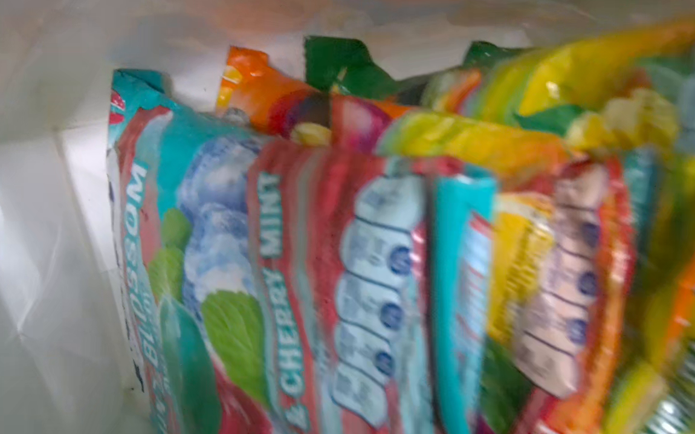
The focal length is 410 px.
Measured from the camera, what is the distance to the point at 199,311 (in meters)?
0.10

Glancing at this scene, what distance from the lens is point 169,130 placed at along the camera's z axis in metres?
0.11

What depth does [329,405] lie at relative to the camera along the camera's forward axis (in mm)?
77

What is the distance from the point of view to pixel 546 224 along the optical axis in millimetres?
75

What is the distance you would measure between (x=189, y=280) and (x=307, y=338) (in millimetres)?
39

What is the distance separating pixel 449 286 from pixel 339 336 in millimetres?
23

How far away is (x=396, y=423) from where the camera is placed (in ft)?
0.23

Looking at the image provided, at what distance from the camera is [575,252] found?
7.3cm

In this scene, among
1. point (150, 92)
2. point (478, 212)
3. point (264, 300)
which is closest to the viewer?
point (478, 212)

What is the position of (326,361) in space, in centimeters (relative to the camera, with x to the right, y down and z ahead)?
(-0.4, 2.6, 7.7)

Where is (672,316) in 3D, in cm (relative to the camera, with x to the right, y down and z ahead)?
(5.8, 1.7, 7.1)

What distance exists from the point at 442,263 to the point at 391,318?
0.01 m

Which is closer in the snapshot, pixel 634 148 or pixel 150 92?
pixel 634 148

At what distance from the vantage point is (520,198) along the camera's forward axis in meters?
0.08

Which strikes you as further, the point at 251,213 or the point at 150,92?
the point at 150,92

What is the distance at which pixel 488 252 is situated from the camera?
0.215ft

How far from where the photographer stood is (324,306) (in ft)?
0.25

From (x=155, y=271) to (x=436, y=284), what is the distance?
84 millimetres

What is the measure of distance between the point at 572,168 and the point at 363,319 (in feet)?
0.15

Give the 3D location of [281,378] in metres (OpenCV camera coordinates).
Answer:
(-0.014, 0.032, 0.084)

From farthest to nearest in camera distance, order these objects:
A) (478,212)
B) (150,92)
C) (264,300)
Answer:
1. (150,92)
2. (264,300)
3. (478,212)
